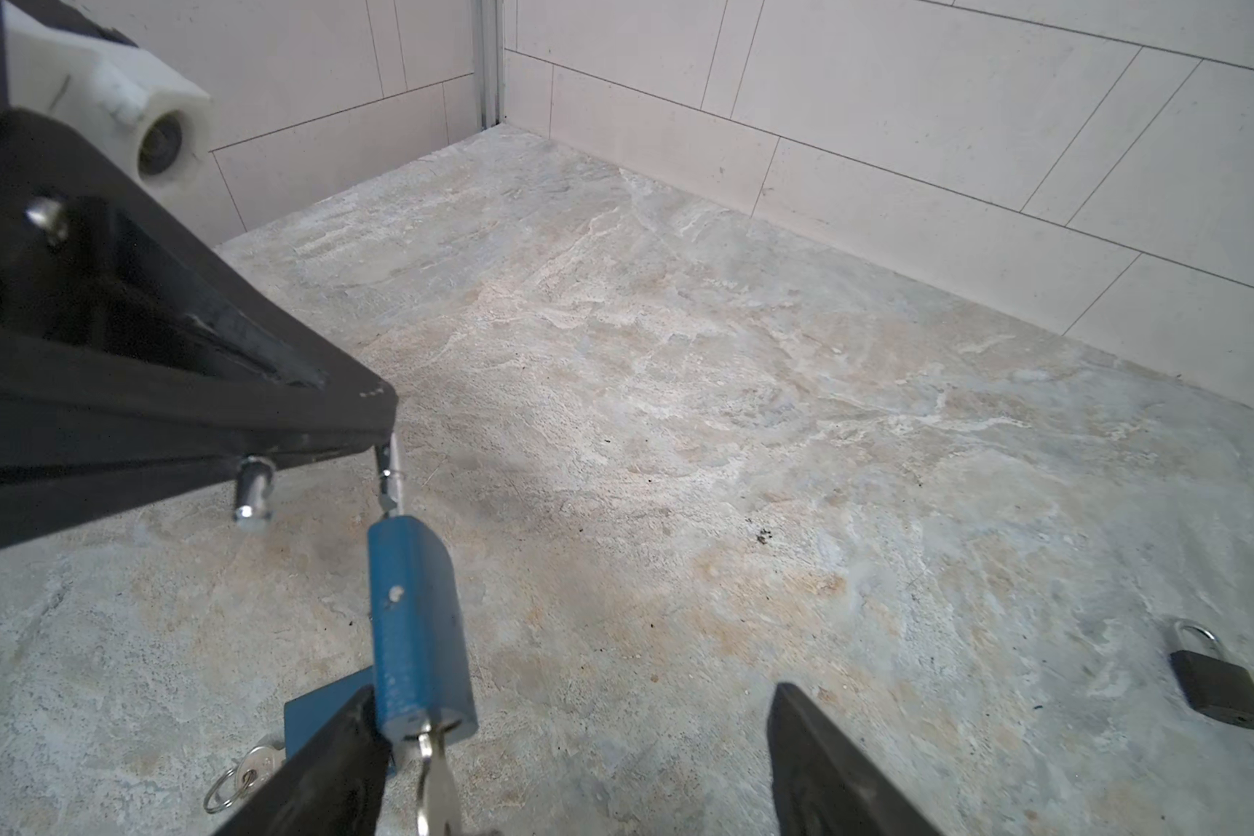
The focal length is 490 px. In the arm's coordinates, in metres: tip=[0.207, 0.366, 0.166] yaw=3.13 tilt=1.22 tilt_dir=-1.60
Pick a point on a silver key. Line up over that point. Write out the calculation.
Silver key: pixel (434, 778)
Spot straight below the gripper: (544, 830)
Error right in the image ≈ -0.021 m
Error up in the image ≈ -0.011 m (measured in the arm's xy plane; from this camera angle, the point appears above the landing spot)
Image right, in the arm's axes = (cos(yaw), sin(yaw)) = (cos(3.13), sin(3.13)) = (-1.000, 0.012)
Image up, in the arm's axes = (-sin(yaw), cos(yaw)) = (-0.012, -1.000)
Move = error right × image right + error up × image up = -0.021 × (-1.000, 0.012) + (-0.011) × (-0.012, -1.000) = (0.021, 0.011) m
Target = tip + move = (0.207, 0.366) + (0.021, 0.011) = (0.228, 0.377) m
Distance to move = √(0.021² + 0.011²) = 0.024 m
Lined up to begin with (within 0.02 m)? 0.024 ≥ 0.02, so no
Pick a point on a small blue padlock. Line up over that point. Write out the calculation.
Small blue padlock: pixel (413, 627)
Spot straight below the gripper: (544, 830)
Error right in the image ≈ -0.027 m
Error up in the image ≈ 0.009 m
Image right, in the arm's axes = (cos(yaw), sin(yaw)) = (cos(3.13), sin(3.13)) = (-1.000, 0.012)
Image up, in the arm's axes = (-sin(yaw), cos(yaw)) = (-0.012, -1.000)
Move = error right × image right + error up × image up = -0.027 × (-1.000, 0.012) + 0.009 × (-0.012, -1.000) = (0.027, -0.009) m
Target = tip + move = (0.207, 0.366) + (0.027, -0.009) = (0.234, 0.357) m
Distance to move = √(0.027² + (-0.009)²) = 0.028 m
Lined up to begin with (within 0.02 m)? 0.028 ≥ 0.02, so no
